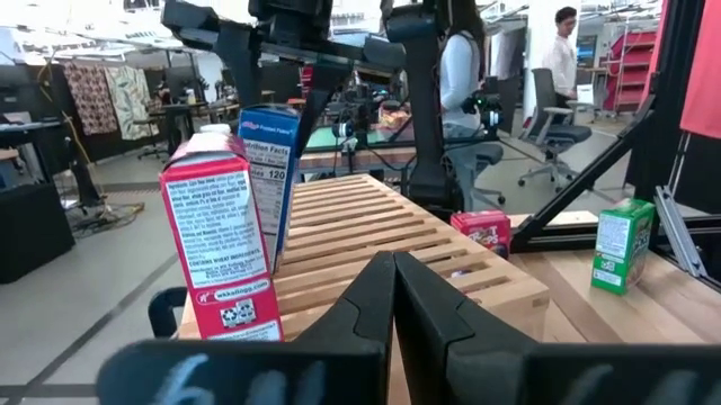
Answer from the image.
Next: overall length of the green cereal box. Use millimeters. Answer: 133 mm or so.
